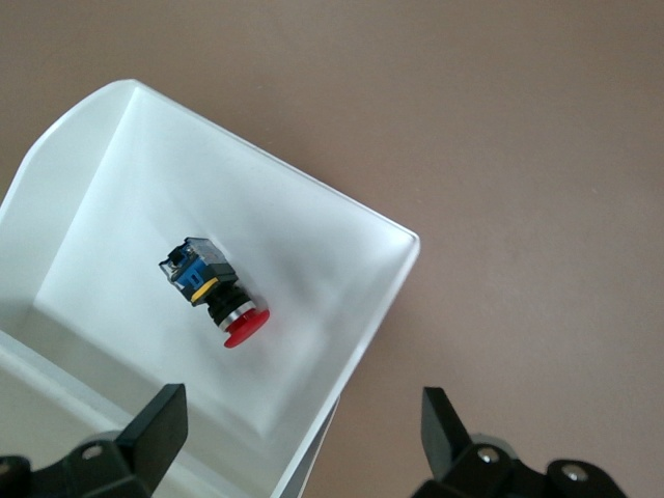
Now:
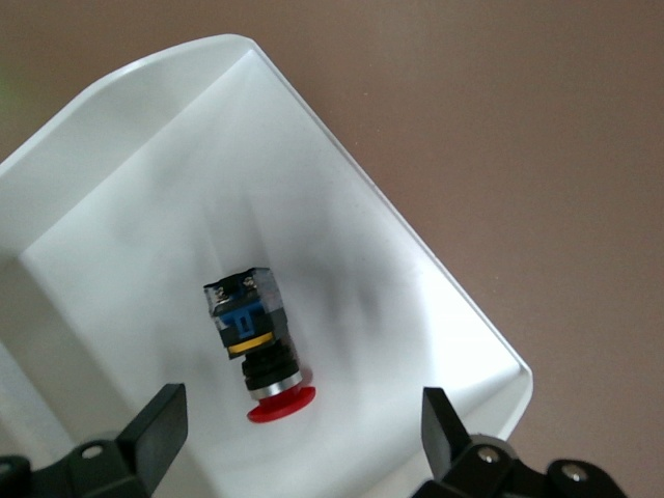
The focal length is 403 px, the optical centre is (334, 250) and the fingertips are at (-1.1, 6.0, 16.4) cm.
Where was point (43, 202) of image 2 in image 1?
[32, 254]
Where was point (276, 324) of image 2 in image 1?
[219, 271]
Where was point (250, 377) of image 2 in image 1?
[214, 315]
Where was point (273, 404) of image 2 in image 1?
[238, 329]
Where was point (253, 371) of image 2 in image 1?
[214, 310]
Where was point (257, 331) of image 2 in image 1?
[204, 280]
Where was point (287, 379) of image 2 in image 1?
[241, 306]
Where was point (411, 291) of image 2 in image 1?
[315, 214]
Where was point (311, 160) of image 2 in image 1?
[208, 149]
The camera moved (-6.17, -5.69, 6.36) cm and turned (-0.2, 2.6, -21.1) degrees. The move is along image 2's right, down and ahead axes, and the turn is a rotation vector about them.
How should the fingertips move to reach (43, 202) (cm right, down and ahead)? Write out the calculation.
Match in image 1: (32, 254)
Lens distortion: small
Corrected for the turn = (32, 254) rotated by (0.2, -2.6, 21.1) degrees = (23, 136)
Parallax in y = 136 − 202 = -66 px
Pixels from centre = 136 − 250 = -114 px
Depth = (focal length × move down − pixels from centre × move ahead) / parallax = (403 × (-5.69) − (-114) × 6.36) / (-66) = (-2293.07 − (-725.04)) / (-66) = -1568.03 / (-66) = 23.8 cm
Right of the camera ≈ -17.4 cm
Down from the camera ≈ -2.8 cm
Offset = (right, down, depth) − fingertips = (-17.4, -2.8, 23.8) − (-1.1, 6.0, 16.4) = (-16.3, -8.8, 7.4) cm
If I closed now, would that point be between the fingertips? no
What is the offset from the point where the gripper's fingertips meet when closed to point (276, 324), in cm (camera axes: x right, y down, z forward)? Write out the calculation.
Match in image 1: (219, 271)
Lens distortion: small
Corrected for the turn = (219, 271) rotated by (0.2, -2.6, 21.1) degrees = (200, 223)
Parallax in y = 223 − 324 = -101 px
Pixels from centre = 223 − 250 = -27 px
Depth = (focal length × move down − pixels from centre × move ahead) / parallax = (403 × (-5.69) − (-27) × 6.36) / (-101) = (-2293.07 − (-171.72)) / (-101) = -2121.35 / (-101) = 21.0 cm
Right of the camera = (x − centre x) × depth / focal length = (276 − 334) × 21.0 / 403 = -3.0 cm
Down from the camera = (y − centre y) × depth / focal length = (324 − 250) × 21.0 / 403 = 3.9 cm
Offset = (right, down, depth) − fingertips = (-3.0, 3.9, 21.0) − (-1.1, 6.0, 16.4) = (-1.9, -2.1, 4.6) cm
If I closed now, would that point be between the fingertips? no
